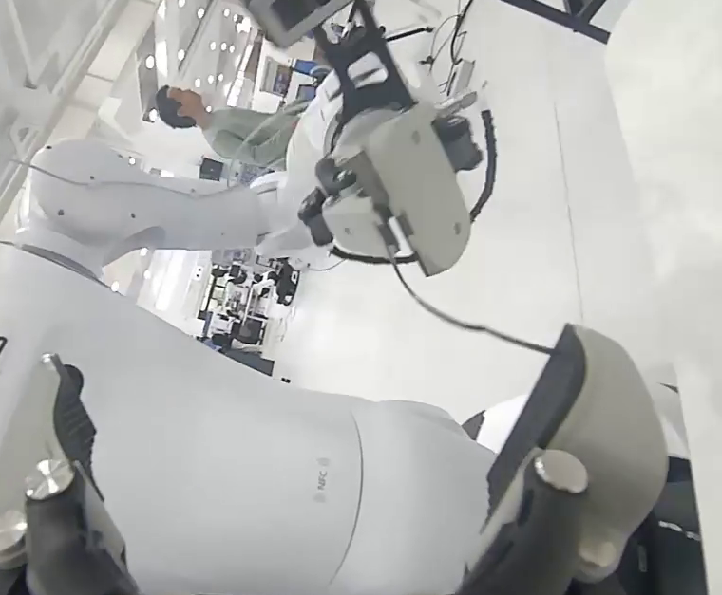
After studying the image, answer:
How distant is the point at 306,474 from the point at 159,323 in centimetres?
18.9

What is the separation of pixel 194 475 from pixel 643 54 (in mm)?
529

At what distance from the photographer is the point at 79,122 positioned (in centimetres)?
474.5

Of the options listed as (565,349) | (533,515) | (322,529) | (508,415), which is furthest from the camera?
(508,415)

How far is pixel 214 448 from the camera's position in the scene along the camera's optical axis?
1.179 ft

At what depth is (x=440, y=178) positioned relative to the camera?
0.186m

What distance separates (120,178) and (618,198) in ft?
4.432

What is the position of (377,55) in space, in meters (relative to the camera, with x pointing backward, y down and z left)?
(-0.274, -0.140, -0.011)

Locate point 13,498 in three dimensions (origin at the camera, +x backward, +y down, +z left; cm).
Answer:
(-7.0, 3.6, 6.2)

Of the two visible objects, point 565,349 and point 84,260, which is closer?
point 565,349

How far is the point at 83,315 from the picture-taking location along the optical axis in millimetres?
323

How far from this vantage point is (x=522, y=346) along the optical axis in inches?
56.88

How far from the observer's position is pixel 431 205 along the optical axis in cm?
18.4

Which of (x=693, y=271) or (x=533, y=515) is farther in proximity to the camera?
(x=693, y=271)

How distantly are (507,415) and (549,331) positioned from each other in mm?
600

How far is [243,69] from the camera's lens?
5.630m

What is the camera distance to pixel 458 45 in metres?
2.617

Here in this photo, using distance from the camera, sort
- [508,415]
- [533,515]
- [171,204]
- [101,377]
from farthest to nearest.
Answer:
[508,415]
[171,204]
[101,377]
[533,515]

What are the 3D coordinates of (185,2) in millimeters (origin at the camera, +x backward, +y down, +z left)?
(-5352, -3606, 2062)

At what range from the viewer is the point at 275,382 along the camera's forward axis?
458 mm

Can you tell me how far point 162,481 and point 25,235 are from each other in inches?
10.44

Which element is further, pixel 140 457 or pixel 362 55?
pixel 140 457

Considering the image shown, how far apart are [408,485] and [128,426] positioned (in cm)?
25.8
